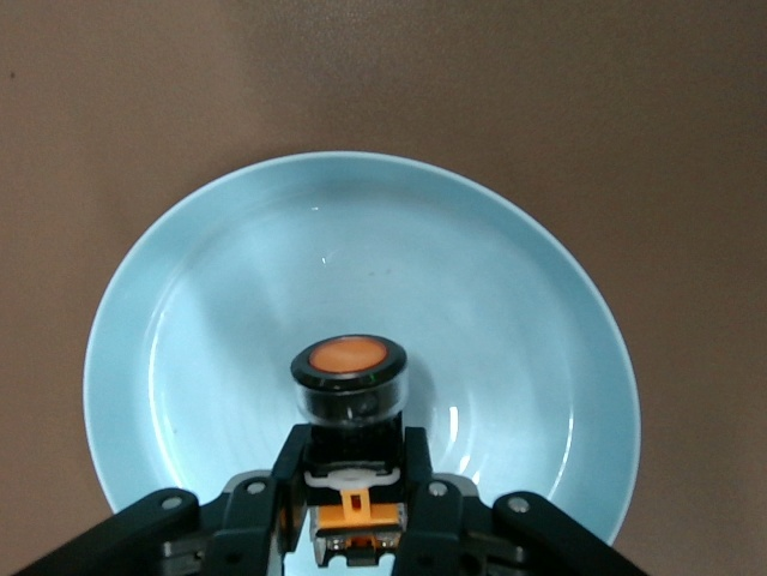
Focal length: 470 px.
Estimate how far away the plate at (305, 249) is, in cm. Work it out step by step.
Actual size ~ 17.1 cm
Edge pixels: (95, 322), (627, 356)
Apparent size = sqrt((627 - 95)**2 + (356 - 322)**2) = 533 px
Distance = focal length * actual size / apparent size = 470 * 17.1 / 533 = 15.1 cm
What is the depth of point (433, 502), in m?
0.112
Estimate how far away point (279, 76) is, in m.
0.151
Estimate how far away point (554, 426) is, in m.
0.158
